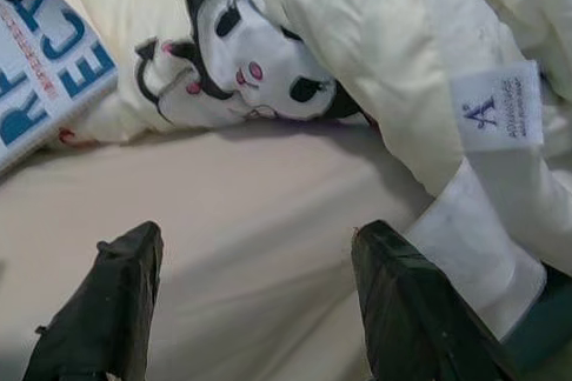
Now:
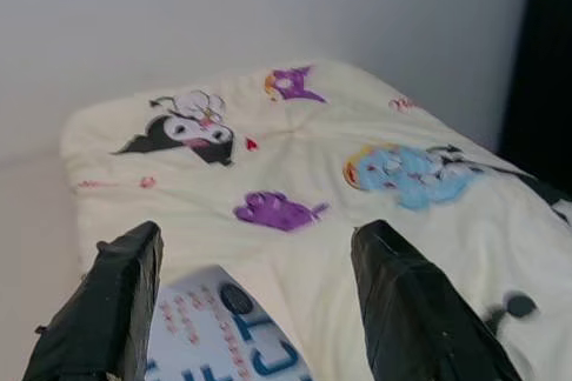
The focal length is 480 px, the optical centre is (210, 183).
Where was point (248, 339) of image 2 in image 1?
[35, 28]
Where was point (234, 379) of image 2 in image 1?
[27, 73]
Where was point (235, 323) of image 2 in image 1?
[20, 16]
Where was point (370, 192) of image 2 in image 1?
out of view
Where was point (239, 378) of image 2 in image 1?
[31, 70]
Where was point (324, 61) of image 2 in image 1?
out of view
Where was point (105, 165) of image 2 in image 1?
out of view
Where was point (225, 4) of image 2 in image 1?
out of view
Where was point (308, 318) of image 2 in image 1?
[106, 9]
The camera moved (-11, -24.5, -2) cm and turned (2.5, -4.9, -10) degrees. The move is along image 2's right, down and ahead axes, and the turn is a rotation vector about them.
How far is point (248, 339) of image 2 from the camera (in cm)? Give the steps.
In image 1: (35, 28)
Lens distortion: small
Without the rotation = (35, 28) rotated by (-2.5, 4.9, 10) degrees = (108, 31)
Shift in y = 31 - 339 = -308 px
Pixels from centre = 31 - 183 = -152 px
Depth = (focal length · move down - pixels from centre · move ahead) / shift = (480 · (-24.5) - (-152) · (-2)) / (-308) = (-11760 - 304) / (-308) = -12064 / (-308) = 39.2 cm
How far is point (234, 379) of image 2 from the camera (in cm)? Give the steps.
In image 1: (27, 73)
Lens distortion: small
Without the rotation = (27, 73) rotated by (-2.5, 4.9, 10) degrees = (93, 72)
Shift in y = 72 - 379 = -307 px
Pixels from centre = 72 - 183 = -111 px
Depth = (focal length · move down - pixels from centre · move ahead) / shift = (480 · (-24.5) - (-111) · (-2)) / (-307) = (-11760 - 222) / (-307) = -11982 / (-307) = 39.0 cm
